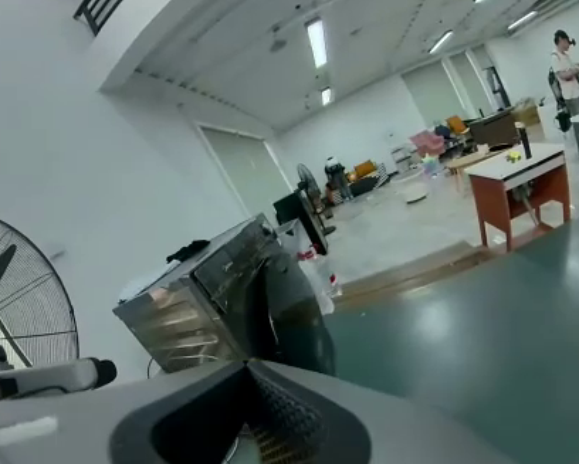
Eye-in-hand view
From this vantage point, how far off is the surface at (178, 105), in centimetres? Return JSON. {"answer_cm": 222.7}
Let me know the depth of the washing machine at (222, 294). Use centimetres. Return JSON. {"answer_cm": 49.9}
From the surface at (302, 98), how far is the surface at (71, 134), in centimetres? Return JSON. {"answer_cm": 506.2}
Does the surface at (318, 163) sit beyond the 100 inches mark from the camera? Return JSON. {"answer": true}
